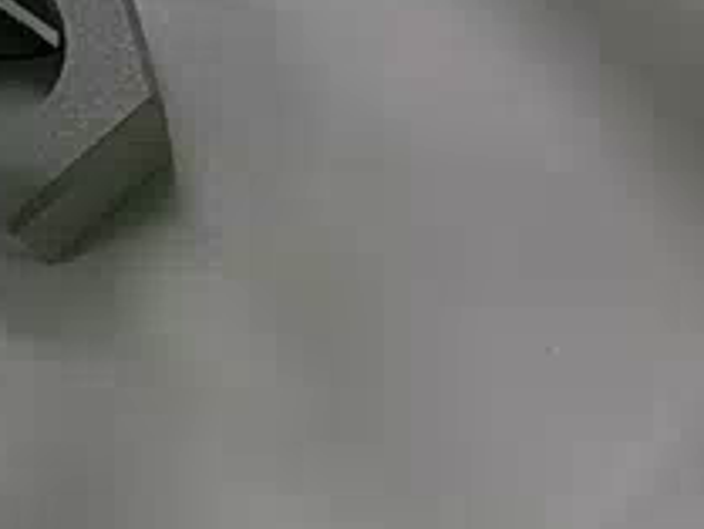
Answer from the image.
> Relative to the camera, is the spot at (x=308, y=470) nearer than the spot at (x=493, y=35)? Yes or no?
yes
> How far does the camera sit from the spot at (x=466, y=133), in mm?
272 millimetres
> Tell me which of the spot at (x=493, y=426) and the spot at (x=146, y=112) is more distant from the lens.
the spot at (x=493, y=426)
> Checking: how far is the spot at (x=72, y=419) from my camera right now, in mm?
234 millimetres
